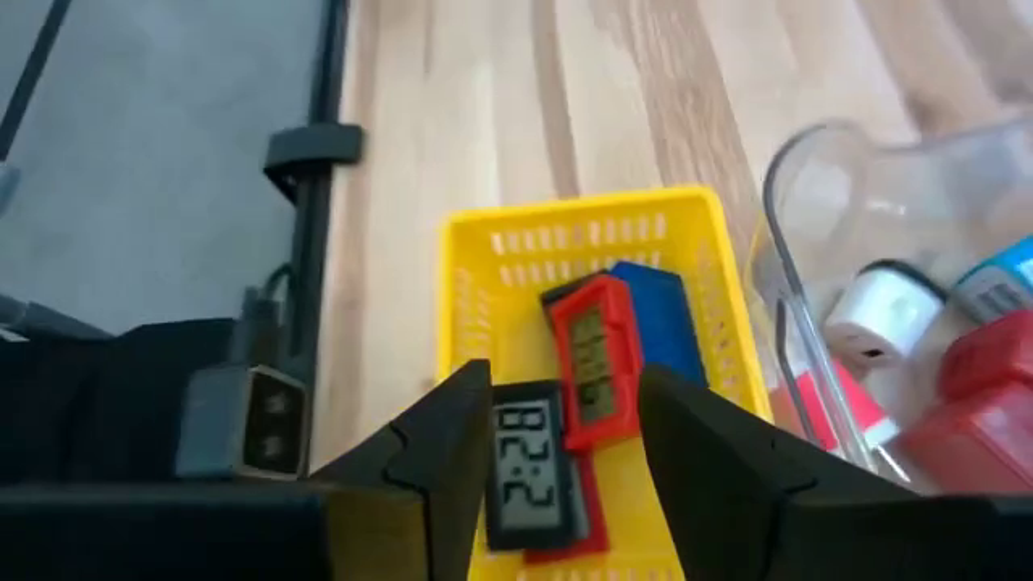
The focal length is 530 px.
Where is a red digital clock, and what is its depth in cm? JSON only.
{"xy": [593, 313], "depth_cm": 21.4}
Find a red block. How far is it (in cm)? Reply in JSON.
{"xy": [988, 360], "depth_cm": 18.9}
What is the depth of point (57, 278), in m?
1.12
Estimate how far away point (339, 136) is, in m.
0.31
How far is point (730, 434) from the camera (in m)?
0.07
